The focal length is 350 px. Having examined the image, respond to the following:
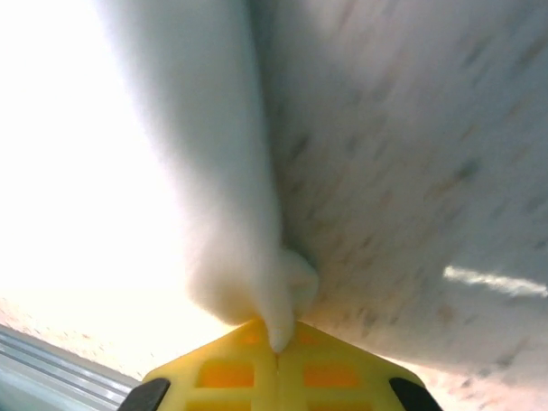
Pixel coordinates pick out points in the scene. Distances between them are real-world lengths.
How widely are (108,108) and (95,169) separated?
20 mm

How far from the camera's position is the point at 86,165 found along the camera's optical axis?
8.3 cm

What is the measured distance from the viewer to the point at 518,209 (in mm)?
53

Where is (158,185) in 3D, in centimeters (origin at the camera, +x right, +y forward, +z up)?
(-2.5, 7.6, 0.4)

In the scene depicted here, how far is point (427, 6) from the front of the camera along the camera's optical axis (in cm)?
4.2

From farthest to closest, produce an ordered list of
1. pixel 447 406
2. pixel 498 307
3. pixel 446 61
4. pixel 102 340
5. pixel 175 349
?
pixel 102 340, pixel 175 349, pixel 447 406, pixel 498 307, pixel 446 61

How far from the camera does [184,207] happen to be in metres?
0.077

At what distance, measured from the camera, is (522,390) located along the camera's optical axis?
0.077 m

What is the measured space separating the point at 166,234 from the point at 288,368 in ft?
0.140

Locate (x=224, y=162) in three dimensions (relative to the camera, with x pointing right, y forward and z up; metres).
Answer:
(-0.009, 0.065, 0.008)

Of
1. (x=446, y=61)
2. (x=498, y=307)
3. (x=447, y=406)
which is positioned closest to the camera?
(x=446, y=61)

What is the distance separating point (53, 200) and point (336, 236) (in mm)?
82

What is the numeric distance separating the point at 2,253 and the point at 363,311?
0.150 meters

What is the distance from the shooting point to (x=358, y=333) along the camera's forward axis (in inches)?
3.44

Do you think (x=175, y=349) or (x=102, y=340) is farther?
(x=102, y=340)

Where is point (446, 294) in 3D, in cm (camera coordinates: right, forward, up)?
(3.4, 6.9, -1.7)

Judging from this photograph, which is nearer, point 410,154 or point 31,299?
point 410,154

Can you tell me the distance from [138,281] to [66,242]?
0.028 m

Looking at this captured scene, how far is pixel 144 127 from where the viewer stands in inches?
2.65

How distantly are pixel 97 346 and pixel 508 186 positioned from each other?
0.191 m

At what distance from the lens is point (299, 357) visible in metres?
0.070

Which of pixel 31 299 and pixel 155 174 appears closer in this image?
pixel 155 174

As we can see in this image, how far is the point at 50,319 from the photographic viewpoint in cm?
17.9
